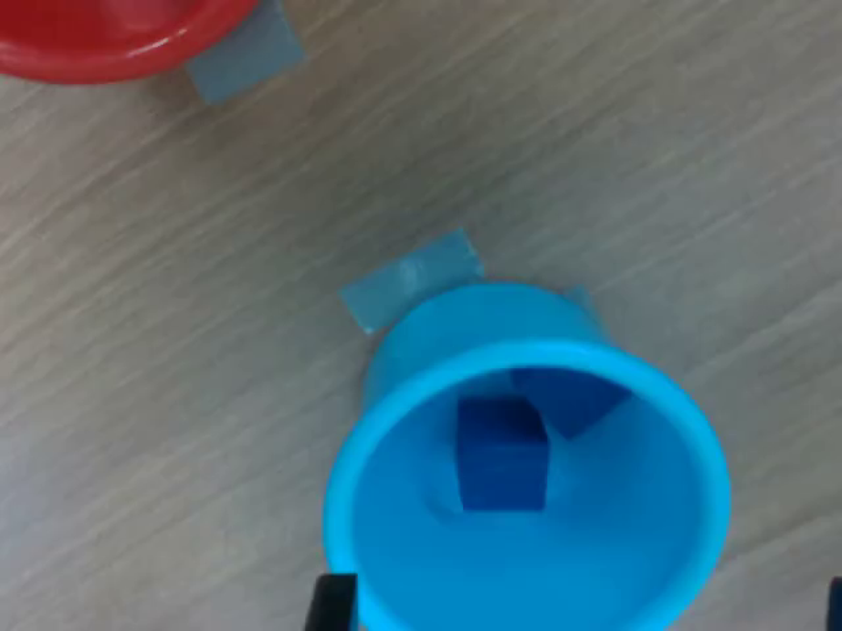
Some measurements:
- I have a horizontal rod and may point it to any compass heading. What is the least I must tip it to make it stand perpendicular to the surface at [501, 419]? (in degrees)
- ~8 degrees
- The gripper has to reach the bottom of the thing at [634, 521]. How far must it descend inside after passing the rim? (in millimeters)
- ~67 mm
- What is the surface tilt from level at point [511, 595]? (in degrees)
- ~90 degrees
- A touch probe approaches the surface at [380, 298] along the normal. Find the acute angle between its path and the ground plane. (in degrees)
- ~90 degrees
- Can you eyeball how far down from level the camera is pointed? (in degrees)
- ~69 degrees
